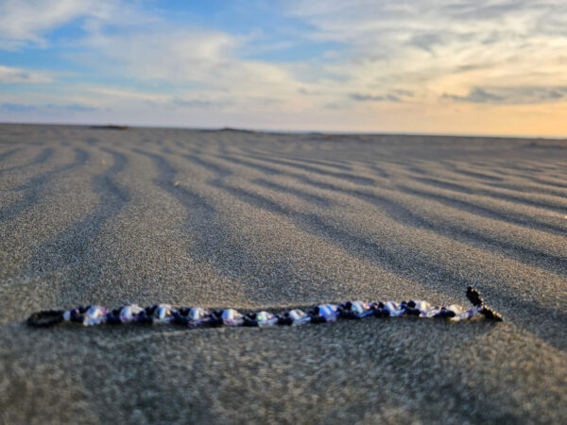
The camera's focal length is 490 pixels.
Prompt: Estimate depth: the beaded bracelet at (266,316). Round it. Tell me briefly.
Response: Approximately 19 cm.

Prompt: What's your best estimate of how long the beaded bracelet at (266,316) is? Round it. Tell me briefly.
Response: 18 cm or so.

